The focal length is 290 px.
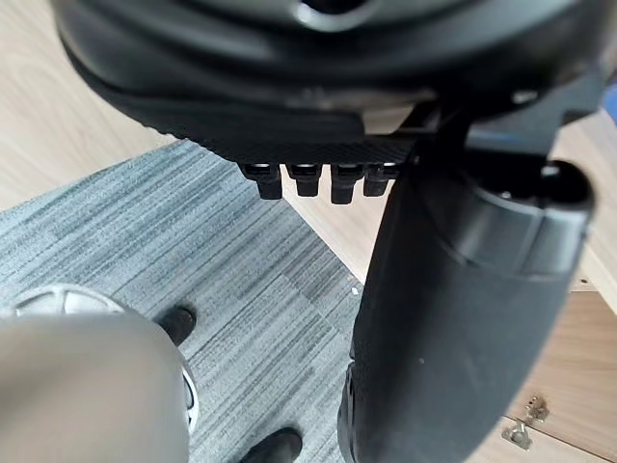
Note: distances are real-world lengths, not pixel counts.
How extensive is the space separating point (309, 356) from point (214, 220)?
34.6 cm

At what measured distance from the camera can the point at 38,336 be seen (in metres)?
0.159

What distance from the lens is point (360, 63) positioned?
0.140 ft

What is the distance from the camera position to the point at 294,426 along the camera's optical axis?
57.9cm

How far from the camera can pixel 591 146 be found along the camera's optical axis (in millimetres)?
252

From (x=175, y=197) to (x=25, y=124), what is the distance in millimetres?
258

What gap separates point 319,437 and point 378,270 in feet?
2.148

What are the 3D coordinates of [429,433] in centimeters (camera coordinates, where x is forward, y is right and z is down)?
(6.1, 2.3, 4.0)

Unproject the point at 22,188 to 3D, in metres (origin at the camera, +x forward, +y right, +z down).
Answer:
(0.424, -0.449, -0.085)

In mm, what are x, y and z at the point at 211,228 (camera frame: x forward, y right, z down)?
(585, -224, -35)

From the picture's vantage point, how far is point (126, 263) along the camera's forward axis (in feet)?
1.761

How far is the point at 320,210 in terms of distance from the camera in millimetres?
603

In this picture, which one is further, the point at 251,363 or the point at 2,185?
the point at 251,363

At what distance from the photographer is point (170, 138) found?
52.7 centimetres

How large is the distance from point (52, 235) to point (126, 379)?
0.520 meters

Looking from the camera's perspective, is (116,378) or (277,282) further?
(277,282)

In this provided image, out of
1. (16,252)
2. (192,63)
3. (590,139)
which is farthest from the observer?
(16,252)

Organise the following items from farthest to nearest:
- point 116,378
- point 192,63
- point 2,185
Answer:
point 2,185 > point 116,378 > point 192,63

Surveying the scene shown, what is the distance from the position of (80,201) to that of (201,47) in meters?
0.649

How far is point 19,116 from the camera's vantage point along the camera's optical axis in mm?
312

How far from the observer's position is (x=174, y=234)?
564mm

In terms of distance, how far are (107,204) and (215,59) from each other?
24.86 inches
